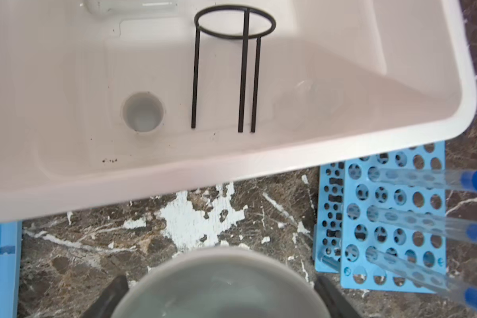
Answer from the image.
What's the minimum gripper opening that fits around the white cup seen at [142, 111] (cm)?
approx. 3.9 cm

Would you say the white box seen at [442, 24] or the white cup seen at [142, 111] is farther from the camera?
the white cup

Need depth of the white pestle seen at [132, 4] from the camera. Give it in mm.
approx. 317 mm

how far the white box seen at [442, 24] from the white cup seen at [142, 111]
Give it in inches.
approx. 10.0 in

